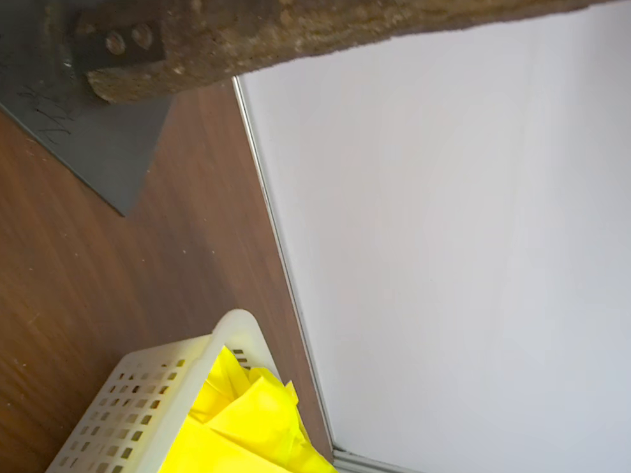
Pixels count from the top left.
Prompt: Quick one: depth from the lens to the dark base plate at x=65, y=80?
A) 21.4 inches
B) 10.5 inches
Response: B)

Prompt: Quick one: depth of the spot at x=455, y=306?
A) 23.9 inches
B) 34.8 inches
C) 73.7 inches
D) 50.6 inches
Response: A)

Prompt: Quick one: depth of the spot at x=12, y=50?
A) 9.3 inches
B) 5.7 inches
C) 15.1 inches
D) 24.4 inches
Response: A)

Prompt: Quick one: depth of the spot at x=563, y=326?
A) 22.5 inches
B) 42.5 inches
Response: A)

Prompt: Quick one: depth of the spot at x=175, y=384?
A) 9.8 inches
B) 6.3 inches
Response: A)

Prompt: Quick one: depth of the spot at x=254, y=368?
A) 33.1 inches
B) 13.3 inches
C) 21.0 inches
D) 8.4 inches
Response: B)

